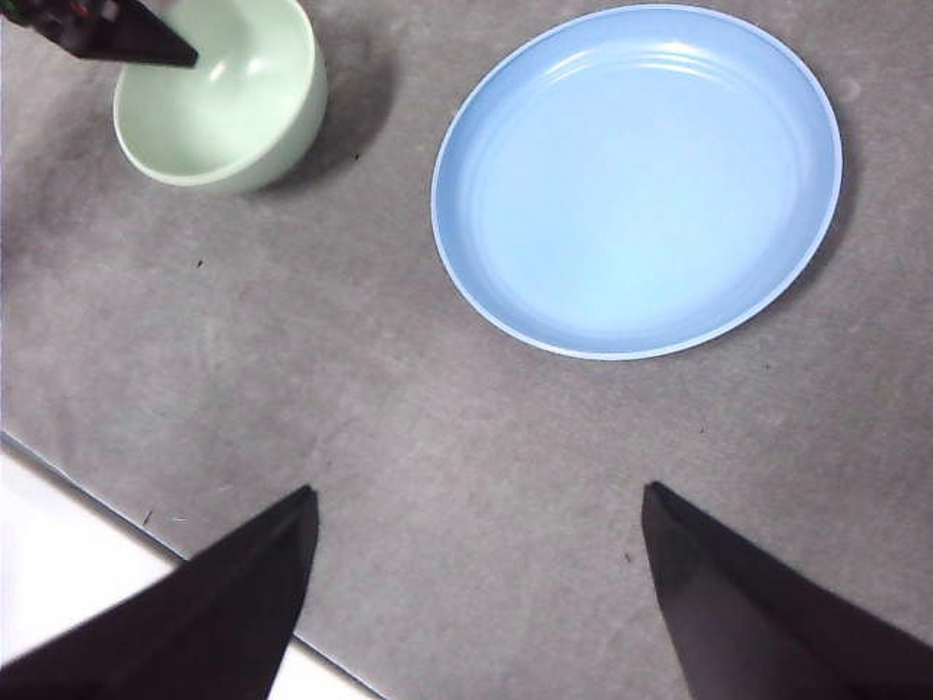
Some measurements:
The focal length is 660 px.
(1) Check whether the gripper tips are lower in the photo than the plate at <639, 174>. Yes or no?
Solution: yes
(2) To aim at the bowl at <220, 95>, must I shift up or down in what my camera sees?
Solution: up
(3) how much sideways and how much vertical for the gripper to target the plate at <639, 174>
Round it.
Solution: right: 9 cm, up: 3 cm
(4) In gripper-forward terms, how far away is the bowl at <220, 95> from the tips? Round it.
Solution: 37 cm
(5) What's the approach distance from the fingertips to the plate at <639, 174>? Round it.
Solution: 26 cm
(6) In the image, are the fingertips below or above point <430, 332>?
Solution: below
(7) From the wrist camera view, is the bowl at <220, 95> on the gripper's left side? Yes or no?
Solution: yes
